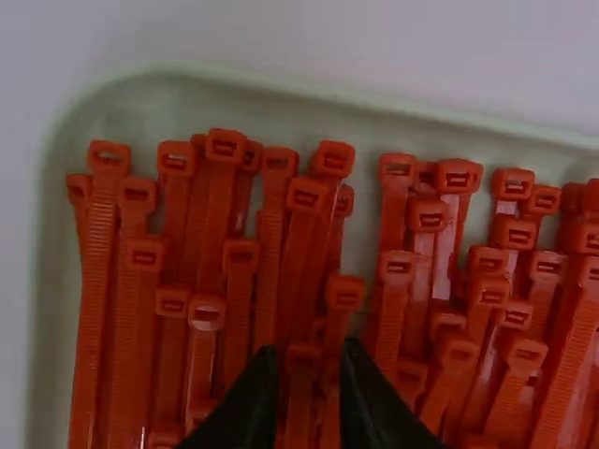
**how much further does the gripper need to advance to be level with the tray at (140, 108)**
~2.9 cm

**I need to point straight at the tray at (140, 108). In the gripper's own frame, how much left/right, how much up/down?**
4.4 cm to the left, 5.9 cm up

